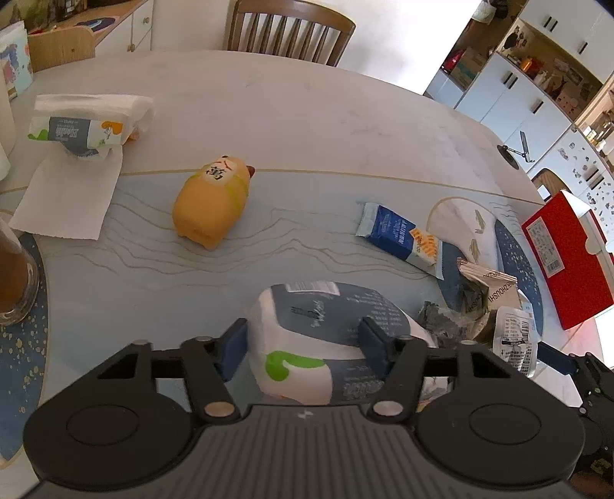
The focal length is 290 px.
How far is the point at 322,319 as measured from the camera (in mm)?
135

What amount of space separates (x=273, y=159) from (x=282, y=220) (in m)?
0.08

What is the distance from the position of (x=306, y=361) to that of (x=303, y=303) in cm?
3.1

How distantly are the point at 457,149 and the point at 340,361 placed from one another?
47.4 centimetres

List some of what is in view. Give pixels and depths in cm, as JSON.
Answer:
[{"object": "yellow plush toy", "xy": [211, 207], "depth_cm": 17.8}, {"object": "tissue pack", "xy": [307, 338], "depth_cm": 12.5}]

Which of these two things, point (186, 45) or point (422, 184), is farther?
point (186, 45)

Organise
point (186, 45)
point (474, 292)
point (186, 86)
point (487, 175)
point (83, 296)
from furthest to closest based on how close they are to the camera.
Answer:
point (186, 45), point (487, 175), point (186, 86), point (474, 292), point (83, 296)

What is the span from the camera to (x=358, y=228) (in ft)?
0.85

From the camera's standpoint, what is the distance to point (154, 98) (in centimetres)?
27.6

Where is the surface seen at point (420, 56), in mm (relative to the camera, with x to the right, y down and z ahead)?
(530, -910, 1002)

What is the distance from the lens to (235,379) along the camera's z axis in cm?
16.6

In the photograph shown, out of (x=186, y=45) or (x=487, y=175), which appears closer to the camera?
(x=487, y=175)

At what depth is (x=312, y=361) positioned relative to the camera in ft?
0.39

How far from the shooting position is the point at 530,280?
0.33 m

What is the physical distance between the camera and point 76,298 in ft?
0.50

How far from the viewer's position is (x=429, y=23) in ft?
2.76

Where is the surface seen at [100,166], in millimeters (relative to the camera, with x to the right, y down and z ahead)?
(-182, -79, 198)

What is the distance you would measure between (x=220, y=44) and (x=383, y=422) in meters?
1.15
